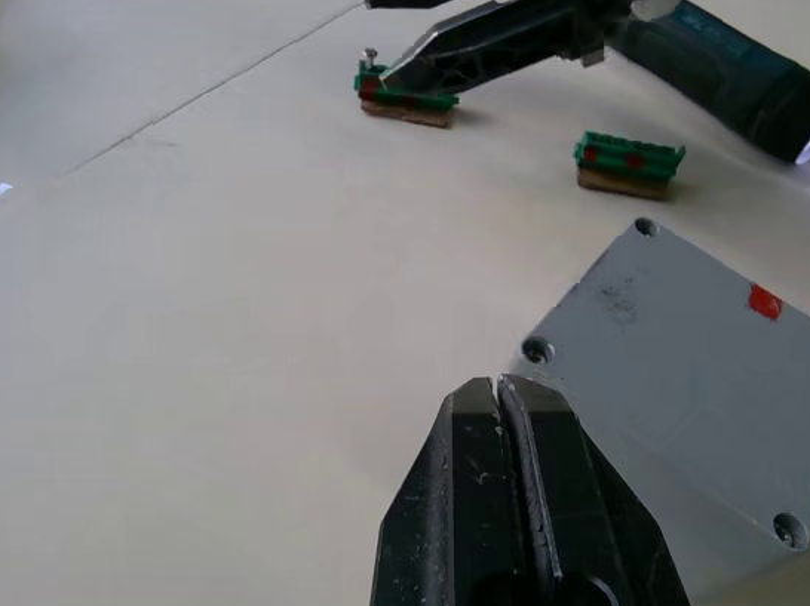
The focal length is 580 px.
how long is the thing, the green terminal block at (617, 165)
In centimeters, please. Digits only.

4.7

Check whether the green terminal block at (617, 165) measures more than 5 cm from side to side. Return a boolean.

False

How far is the green terminal block at (617, 165) from where the picture was taken (centimeters)? Digits only.

26.1

